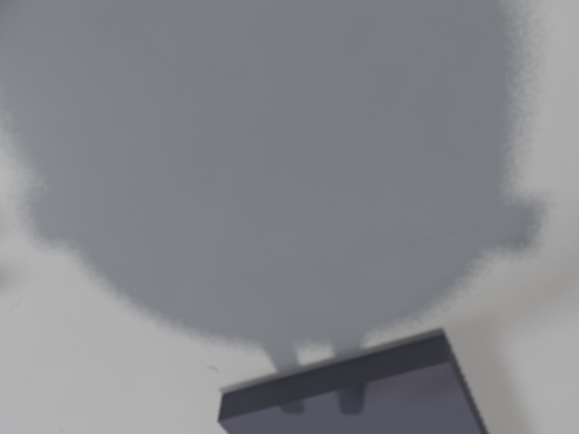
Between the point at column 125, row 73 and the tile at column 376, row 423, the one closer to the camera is the point at column 125, row 73.
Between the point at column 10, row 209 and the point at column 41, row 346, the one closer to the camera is the point at column 10, row 209.
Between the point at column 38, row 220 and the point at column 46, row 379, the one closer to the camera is the point at column 38, row 220.
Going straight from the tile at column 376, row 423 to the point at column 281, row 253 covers 5 cm.
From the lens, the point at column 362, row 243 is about 12 cm away.
